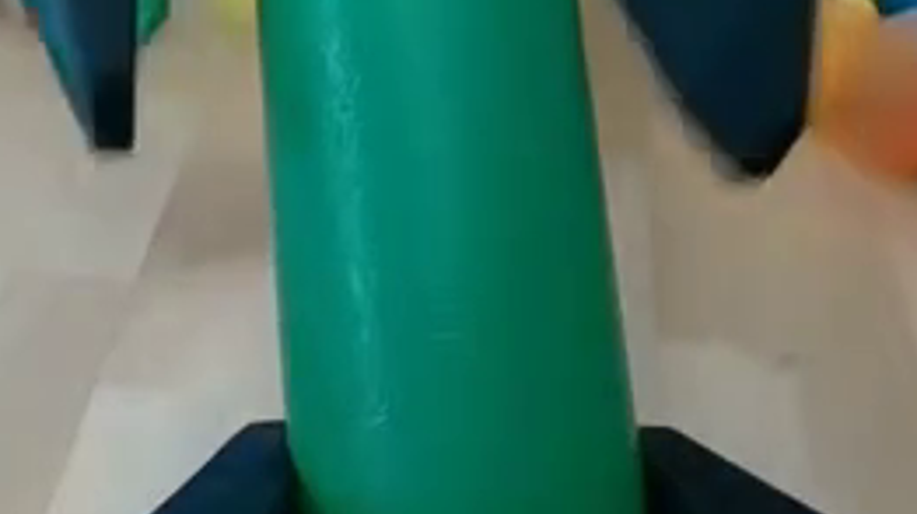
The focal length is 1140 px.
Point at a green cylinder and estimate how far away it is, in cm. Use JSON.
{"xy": [463, 421], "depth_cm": 8.6}
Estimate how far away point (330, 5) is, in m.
0.097
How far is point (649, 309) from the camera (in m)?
0.411
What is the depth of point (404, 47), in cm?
9.4
